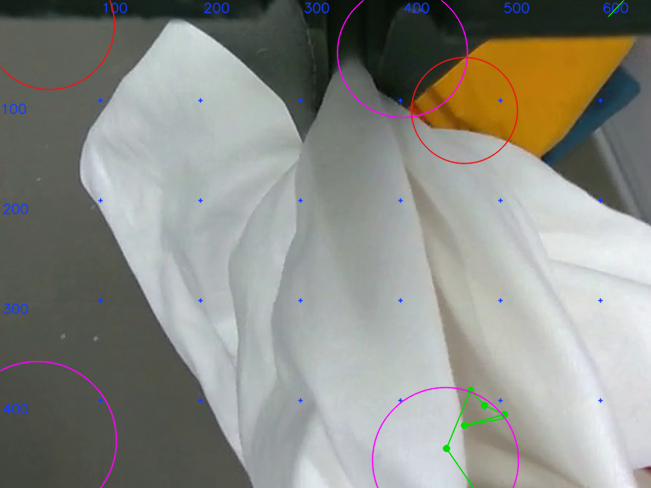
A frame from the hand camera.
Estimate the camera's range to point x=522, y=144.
38.9 centimeters
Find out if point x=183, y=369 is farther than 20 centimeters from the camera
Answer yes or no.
yes
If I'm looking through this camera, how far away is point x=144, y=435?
42.3 centimeters
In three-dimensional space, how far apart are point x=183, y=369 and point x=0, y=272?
14.2 centimeters
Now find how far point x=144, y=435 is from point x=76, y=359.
7.4 centimeters
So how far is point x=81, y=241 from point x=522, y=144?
31.8 centimeters
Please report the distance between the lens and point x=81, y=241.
40.6 centimeters
